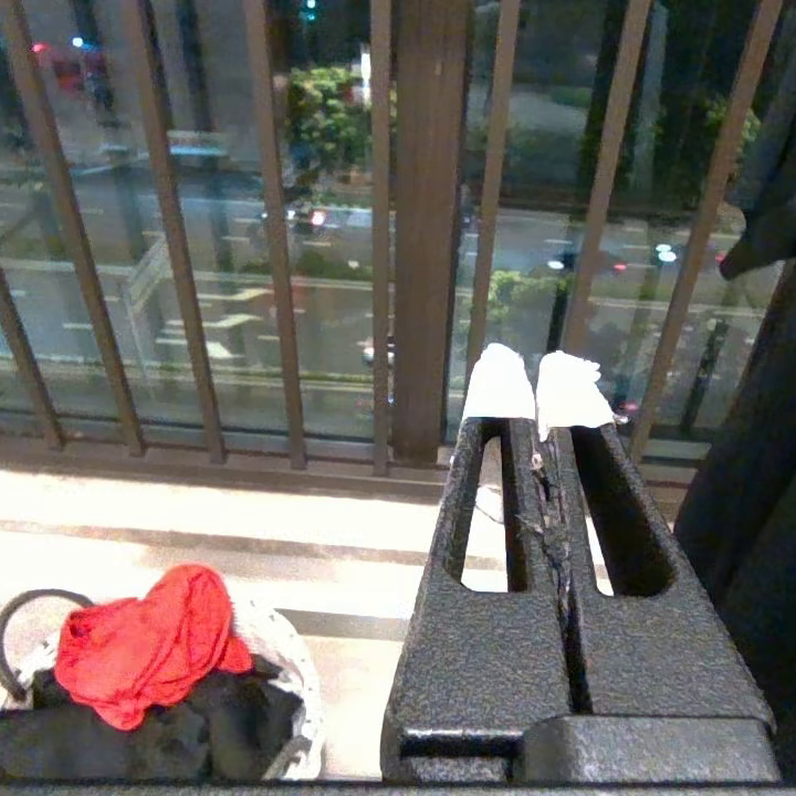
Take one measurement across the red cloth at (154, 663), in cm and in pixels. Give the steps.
Physical size ~ 13.8 cm
Endpoints: (126, 600), (172, 703)
Size in the image = sqrt((172 - 126)**2 + (703 - 600)**2) = 113 px
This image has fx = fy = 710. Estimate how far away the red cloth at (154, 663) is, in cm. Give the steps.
Distance from the camera = focal length * physical size / size in the image = 710 * 13.8 / 113 = 86.7 cm
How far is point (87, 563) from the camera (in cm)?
123.1
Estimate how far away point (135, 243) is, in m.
0.963
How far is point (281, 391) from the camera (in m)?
1.139
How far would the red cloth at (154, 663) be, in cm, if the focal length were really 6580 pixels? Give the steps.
Distance from the camera = focal length * physical size / size in the image = 6580 * 13.8 / 113 = 803.6 cm
